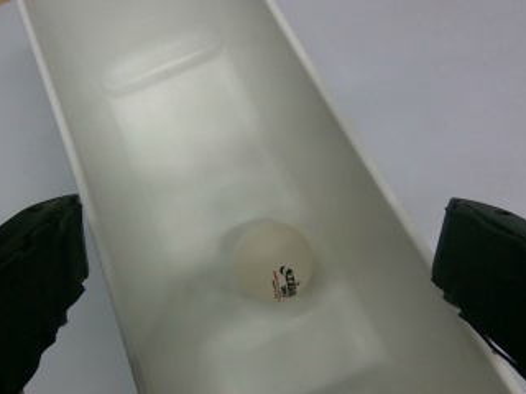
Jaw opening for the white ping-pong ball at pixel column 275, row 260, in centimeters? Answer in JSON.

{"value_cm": 3.8}

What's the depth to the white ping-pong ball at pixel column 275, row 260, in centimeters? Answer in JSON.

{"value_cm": 16.9}

